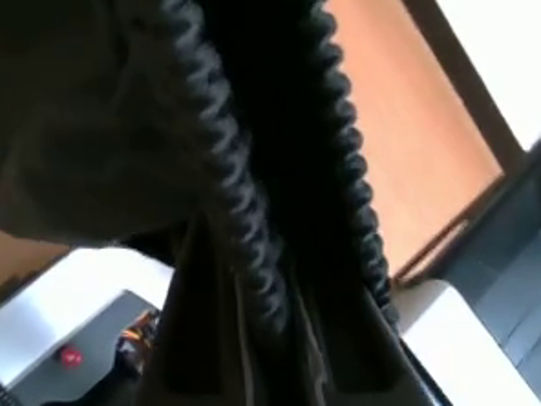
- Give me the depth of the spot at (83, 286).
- 86.9 centimeters
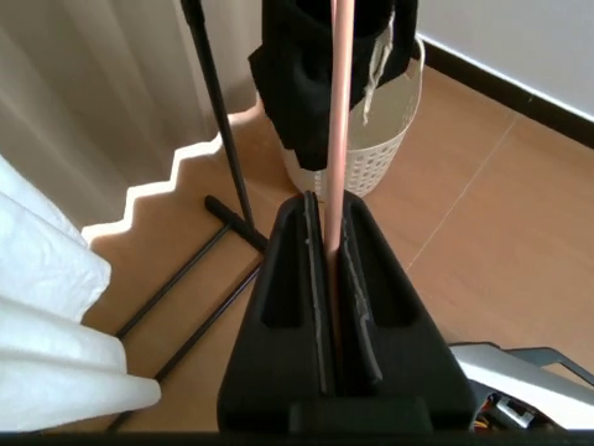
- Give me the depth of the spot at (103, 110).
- 100.0 centimeters
